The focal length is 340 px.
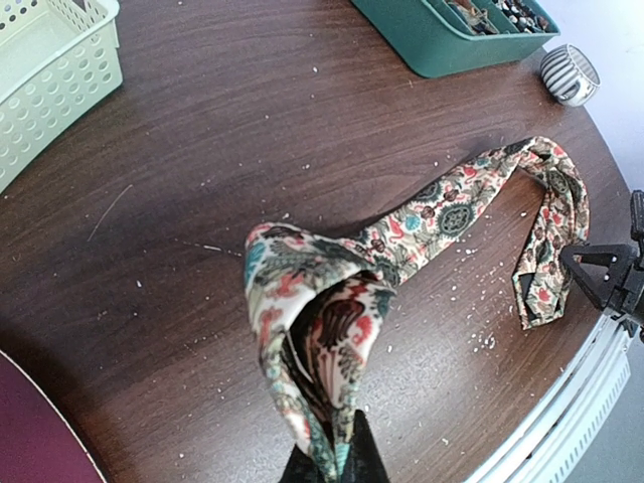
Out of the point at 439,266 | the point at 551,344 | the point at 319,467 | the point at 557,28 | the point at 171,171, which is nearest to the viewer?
the point at 319,467

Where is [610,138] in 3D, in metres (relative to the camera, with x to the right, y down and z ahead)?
(0.534, -0.216, 0.472)

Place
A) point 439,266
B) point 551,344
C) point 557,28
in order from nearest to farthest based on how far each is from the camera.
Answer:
point 439,266 < point 551,344 < point 557,28

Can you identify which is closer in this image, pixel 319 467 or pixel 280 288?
pixel 319 467

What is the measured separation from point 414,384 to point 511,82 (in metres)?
0.431

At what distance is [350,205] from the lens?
276mm

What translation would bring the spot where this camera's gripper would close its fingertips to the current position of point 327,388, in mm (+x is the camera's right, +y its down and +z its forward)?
(-2, -19, -17)

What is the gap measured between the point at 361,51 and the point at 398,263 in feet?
0.774

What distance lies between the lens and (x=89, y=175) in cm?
21.7

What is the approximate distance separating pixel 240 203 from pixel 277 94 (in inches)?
4.43

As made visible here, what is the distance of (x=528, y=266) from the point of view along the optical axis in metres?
0.315

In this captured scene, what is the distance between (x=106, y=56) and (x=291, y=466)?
291 millimetres

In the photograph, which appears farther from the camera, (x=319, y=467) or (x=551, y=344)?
(x=551, y=344)

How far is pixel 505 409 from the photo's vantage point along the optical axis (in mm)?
276

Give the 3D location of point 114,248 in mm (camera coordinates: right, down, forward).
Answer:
(-159, -2, 213)

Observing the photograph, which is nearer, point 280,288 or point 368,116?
point 280,288

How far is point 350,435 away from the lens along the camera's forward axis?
71mm

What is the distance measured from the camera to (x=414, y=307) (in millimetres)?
271

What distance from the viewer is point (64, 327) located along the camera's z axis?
0.188 m

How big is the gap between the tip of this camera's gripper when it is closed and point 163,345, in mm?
165

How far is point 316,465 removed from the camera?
2.52 inches

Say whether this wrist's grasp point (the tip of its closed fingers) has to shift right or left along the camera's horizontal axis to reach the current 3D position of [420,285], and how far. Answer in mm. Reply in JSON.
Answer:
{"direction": "right", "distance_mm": 74}

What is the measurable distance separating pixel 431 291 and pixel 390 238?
0.059 meters

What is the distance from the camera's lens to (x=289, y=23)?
30.9 cm

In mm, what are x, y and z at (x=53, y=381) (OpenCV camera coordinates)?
(-201, 95, 175)

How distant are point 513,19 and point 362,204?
1.161 ft

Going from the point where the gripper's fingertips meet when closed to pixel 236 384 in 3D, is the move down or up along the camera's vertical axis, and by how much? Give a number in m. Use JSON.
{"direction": "down", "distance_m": 0.041}
